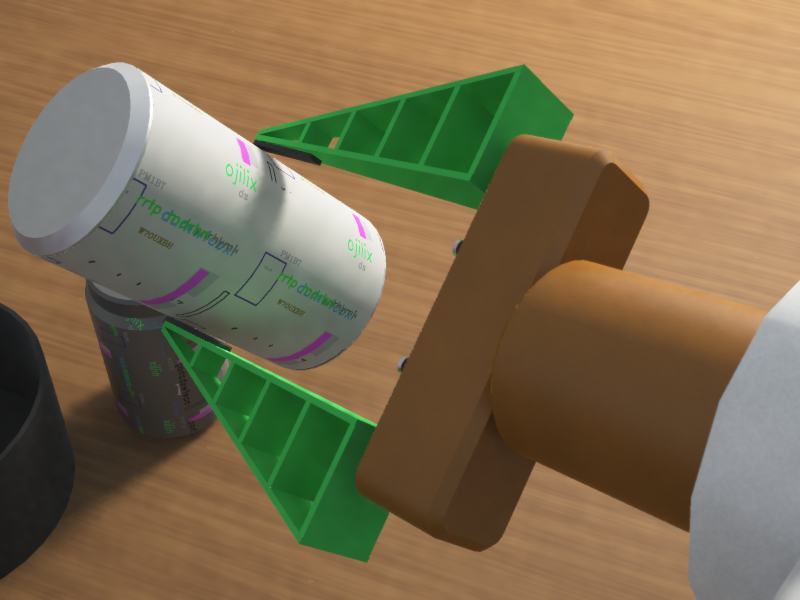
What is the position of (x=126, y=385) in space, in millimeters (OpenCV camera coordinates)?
(-171, 53, 656)

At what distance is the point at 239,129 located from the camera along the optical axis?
926mm

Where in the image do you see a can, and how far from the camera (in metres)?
[193, 220], 0.320 metres

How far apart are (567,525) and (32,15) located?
2.450 ft

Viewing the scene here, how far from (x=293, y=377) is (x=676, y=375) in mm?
539

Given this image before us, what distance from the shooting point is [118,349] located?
0.630 m

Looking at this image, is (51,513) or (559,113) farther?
(51,513)

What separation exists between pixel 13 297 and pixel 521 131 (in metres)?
0.589

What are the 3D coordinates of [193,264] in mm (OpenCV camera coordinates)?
(-65, -11, 328)

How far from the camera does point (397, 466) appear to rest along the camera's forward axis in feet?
0.847

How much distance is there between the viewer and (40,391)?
600mm

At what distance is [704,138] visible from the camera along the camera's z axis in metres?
0.928

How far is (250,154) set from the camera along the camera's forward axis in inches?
13.56

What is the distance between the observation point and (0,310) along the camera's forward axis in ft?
2.123

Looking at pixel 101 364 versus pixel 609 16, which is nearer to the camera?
pixel 101 364

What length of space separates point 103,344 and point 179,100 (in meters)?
0.343

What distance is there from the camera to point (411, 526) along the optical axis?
25.68 inches

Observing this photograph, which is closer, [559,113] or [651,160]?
[559,113]
